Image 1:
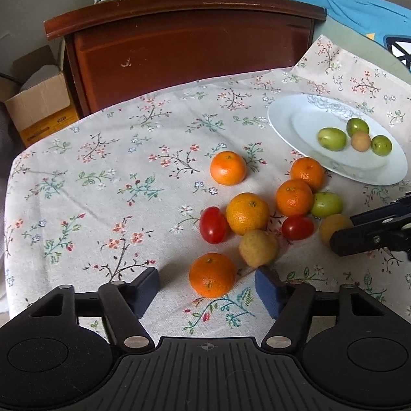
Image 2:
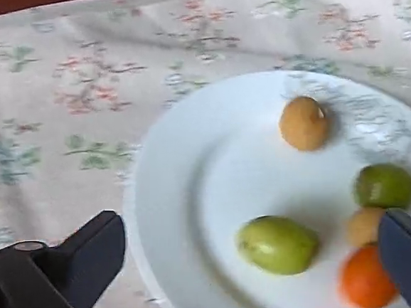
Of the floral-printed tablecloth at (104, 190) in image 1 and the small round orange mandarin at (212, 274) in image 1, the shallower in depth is the small round orange mandarin.
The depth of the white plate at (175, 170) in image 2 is 27.0 centimeters.
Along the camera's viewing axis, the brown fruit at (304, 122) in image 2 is 30.0 centimeters out.
